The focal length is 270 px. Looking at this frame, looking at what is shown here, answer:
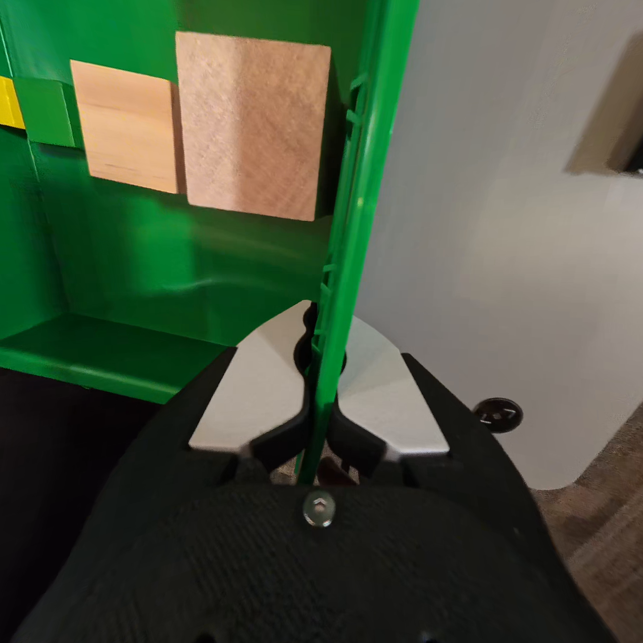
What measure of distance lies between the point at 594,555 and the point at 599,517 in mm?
233

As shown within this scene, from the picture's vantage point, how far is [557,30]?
128 mm

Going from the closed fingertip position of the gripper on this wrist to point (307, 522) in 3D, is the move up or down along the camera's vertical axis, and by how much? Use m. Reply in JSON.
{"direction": "down", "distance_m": 0.043}

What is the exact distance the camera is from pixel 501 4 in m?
0.129

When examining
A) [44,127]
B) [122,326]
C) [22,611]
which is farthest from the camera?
[22,611]

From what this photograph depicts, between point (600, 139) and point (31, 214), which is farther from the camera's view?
point (31, 214)

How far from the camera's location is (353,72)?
12.0cm

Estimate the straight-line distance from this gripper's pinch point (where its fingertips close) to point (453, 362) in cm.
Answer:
12.3

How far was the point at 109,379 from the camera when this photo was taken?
152 millimetres

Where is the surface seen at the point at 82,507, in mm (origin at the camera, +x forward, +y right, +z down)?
(295, -261, 203)

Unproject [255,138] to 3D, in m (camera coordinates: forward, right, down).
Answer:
(0.093, -0.023, -0.063)

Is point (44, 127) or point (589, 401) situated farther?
point (589, 401)

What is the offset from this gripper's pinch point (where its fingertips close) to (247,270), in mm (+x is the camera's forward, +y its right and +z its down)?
(21, -45, -25)

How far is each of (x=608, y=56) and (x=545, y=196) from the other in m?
0.061

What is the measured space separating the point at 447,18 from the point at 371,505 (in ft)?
0.694

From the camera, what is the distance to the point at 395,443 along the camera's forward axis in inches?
2.59

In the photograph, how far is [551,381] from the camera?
193 mm

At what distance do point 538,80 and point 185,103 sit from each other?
6.63 inches

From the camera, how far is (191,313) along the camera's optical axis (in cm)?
18.3

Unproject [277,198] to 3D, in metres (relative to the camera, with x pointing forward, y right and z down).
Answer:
(0.100, -0.016, -0.046)

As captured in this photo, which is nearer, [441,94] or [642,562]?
[441,94]

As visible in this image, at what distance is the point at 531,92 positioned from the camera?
13.8cm

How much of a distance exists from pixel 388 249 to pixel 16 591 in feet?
1.392

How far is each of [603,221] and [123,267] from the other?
29.0cm

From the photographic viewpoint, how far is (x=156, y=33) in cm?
12.7

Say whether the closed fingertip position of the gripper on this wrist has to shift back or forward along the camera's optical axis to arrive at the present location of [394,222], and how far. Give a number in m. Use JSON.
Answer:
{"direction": "forward", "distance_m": 0.031}

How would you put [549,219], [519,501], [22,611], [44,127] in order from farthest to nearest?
[22,611], [549,219], [44,127], [519,501]
